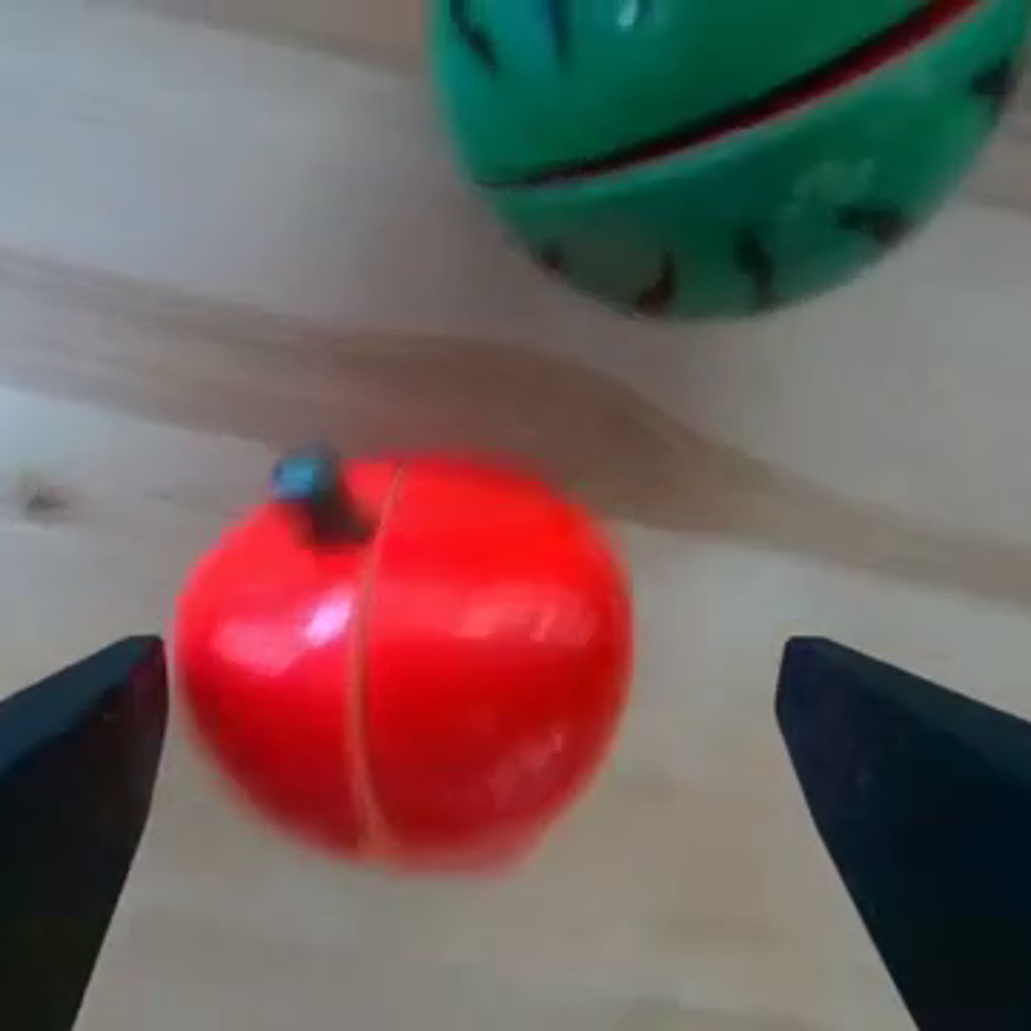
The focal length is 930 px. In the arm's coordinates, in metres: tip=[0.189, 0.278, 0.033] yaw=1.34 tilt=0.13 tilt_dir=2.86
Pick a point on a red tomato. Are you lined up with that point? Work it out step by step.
Red tomato: pixel (402, 657)
Going straight down, the gripper lands at: (496, 685)
Gap right in the image ≈ -0.011 m
Gap up in the image ≈ 0.005 m
Image right, in the arm's axes = (cos(yaw), sin(yaw)) = (cos(1.34), sin(1.34)) = (0.229, 0.973)
Image up, in the arm's axes = (-sin(yaw), cos(yaw)) = (-0.973, 0.229)
Move = gap right × image right + gap up × image up = -0.011 × (0.229, 0.973) + 0.005 × (-0.973, 0.229) = (-0.007, -0.010) m
Target = tip + move = (0.189, 0.278) + (-0.007, -0.010) = (0.182, 0.268) m
Distance to move = √((-0.007)² + (-0.010)²) = 0.012 m
Lined up (within 0.02 m)? 0.012 < 0.02, so yes
